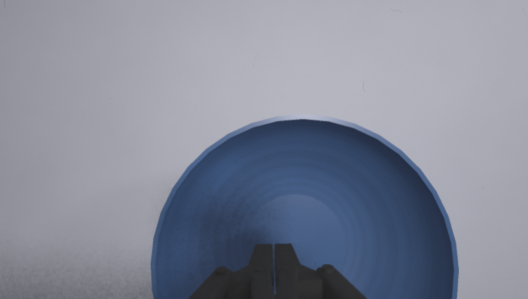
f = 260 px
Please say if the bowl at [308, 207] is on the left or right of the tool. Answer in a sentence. The lateral correction needed for the bowl is to the right.
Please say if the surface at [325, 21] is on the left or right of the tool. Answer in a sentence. The lateral correction needed for the surface at [325, 21] is to the right.
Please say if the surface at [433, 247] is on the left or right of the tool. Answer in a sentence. The lateral correction needed for the surface at [433, 247] is to the right.
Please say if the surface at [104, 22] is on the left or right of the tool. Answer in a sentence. The lateral correction needed for the surface at [104, 22] is to the left.
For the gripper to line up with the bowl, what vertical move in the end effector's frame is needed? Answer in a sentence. To line the gripper up with the bowl in its own frame, it must move 1.3 centimetres up.
